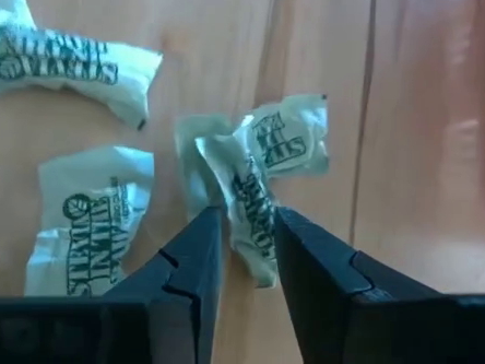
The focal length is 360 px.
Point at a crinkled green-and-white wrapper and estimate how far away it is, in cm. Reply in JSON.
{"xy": [96, 183], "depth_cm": 10.7}
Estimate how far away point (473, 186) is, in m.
0.147
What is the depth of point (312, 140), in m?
0.119
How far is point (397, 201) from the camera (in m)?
0.137
